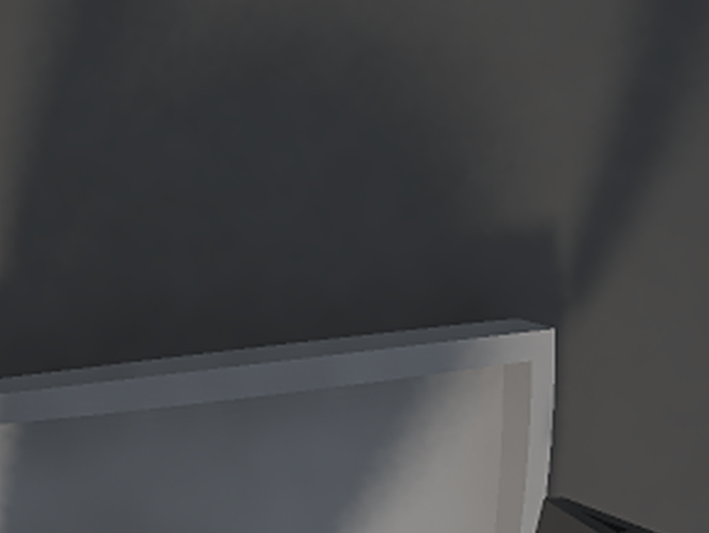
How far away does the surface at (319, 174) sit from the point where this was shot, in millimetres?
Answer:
100 mm.
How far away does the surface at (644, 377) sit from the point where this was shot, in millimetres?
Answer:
122 mm.
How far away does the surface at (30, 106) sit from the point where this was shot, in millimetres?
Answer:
86 mm.
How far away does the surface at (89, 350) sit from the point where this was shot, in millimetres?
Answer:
90 mm.
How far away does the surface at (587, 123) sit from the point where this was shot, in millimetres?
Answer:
115 mm.
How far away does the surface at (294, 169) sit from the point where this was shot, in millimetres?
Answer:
99 mm.
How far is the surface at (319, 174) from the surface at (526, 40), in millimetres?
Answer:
59 mm.
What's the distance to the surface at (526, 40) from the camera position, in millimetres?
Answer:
110 mm.
